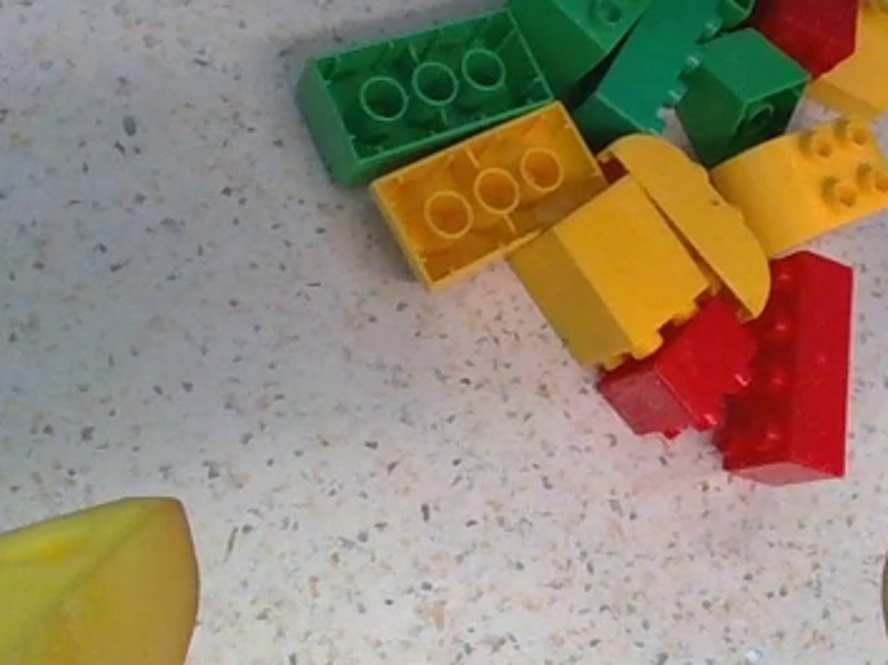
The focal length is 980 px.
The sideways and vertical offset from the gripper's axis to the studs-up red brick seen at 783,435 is 68 mm to the right and 107 mm down.
